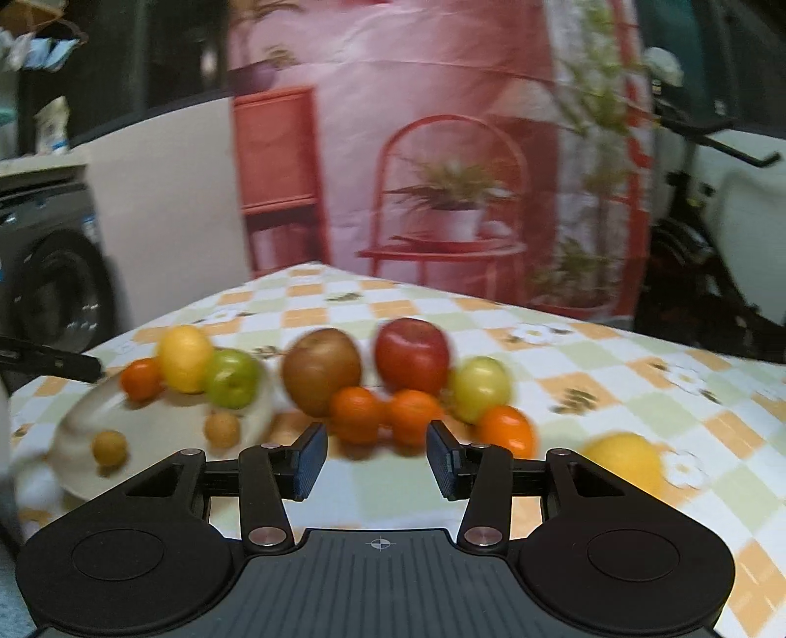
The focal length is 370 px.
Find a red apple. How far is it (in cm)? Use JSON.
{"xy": [410, 348], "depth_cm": 26.8}
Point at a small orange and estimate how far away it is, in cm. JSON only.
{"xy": [503, 426], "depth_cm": 21.2}
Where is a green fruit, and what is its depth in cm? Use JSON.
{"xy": [233, 371], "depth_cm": 27.3}
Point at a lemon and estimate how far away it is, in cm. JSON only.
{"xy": [184, 353], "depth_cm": 28.8}
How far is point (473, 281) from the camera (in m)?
1.024
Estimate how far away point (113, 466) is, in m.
0.220
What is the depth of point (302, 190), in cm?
85.4
